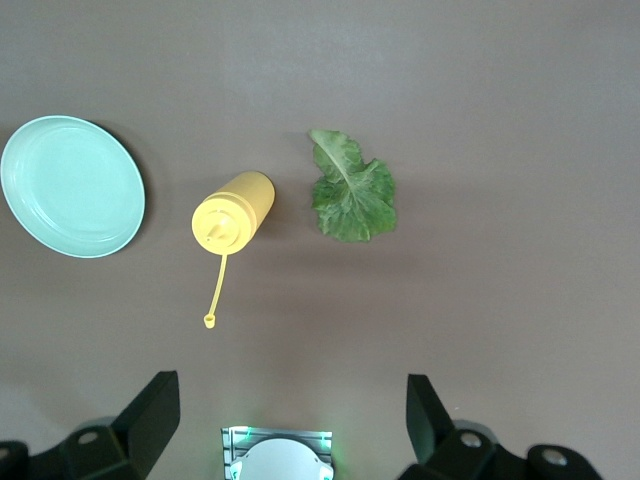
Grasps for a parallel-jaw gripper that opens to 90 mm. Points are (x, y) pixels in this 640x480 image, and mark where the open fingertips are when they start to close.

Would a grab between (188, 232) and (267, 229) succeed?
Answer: Yes

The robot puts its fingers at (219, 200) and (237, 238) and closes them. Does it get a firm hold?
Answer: No

